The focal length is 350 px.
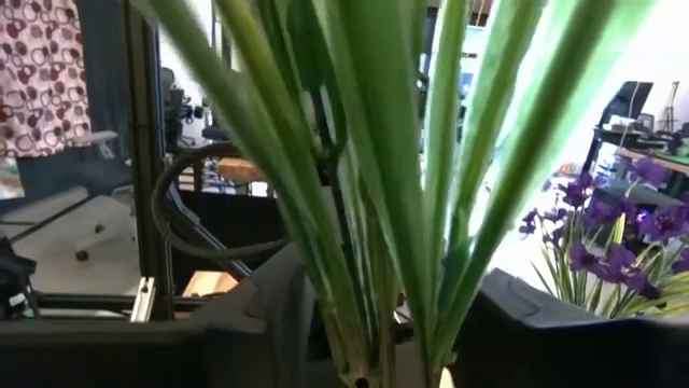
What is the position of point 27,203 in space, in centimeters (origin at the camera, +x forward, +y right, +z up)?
(258.9, -236.1, -10.1)

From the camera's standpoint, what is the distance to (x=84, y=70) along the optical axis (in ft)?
9.868

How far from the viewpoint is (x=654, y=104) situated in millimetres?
3354

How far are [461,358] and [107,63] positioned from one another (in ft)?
13.131

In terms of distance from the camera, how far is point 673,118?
10.863 feet

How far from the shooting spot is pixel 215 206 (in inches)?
62.55

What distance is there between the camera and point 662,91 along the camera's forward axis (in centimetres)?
331.2

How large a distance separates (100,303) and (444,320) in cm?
71.0

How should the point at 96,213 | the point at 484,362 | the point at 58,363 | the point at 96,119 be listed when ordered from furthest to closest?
the point at 96,119 > the point at 96,213 > the point at 484,362 > the point at 58,363

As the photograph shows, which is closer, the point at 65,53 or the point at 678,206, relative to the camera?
the point at 678,206

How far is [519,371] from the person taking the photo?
5.9cm

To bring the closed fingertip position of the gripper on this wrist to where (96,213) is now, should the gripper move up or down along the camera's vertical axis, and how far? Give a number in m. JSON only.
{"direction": "down", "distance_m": 0.173}

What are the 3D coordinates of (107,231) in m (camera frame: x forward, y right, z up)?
(2.508, -1.705, -0.299)

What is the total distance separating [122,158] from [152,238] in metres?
3.373

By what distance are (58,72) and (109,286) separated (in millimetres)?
1968

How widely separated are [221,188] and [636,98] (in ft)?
12.771

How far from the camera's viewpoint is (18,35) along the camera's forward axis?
8.054 feet

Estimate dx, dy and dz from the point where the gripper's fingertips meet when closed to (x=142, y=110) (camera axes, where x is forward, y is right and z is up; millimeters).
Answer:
(350, -275, 123)

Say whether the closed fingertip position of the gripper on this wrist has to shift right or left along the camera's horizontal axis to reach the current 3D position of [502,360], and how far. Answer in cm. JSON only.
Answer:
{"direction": "right", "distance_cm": 1.9}

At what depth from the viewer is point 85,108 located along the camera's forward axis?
3.052 meters

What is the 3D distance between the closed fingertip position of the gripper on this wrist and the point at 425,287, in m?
0.036

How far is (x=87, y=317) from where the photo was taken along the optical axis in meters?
0.586

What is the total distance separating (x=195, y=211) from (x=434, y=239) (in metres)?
1.715

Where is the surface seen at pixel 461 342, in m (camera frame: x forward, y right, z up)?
(0.079, 0.027, -0.035)

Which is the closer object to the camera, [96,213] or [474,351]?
[474,351]

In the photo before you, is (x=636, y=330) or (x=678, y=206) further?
(x=678, y=206)

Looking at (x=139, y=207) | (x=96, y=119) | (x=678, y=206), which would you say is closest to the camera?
(x=678, y=206)
